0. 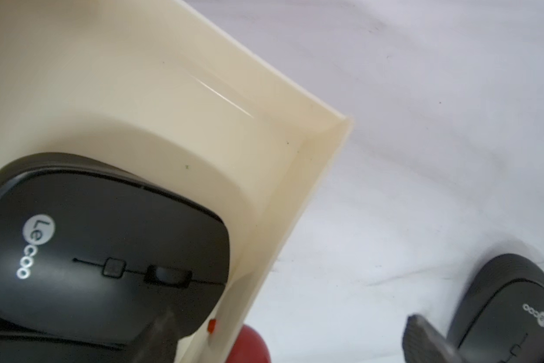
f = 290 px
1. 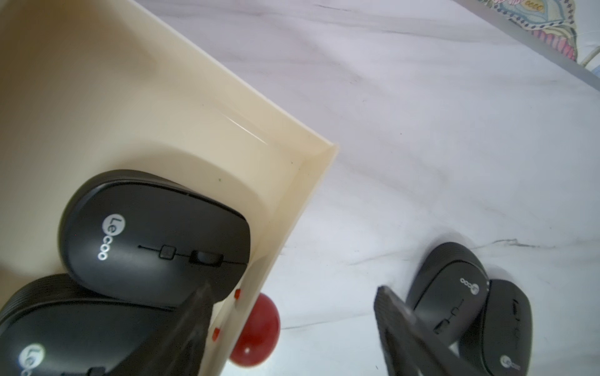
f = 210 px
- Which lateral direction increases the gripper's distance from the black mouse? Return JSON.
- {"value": "left"}
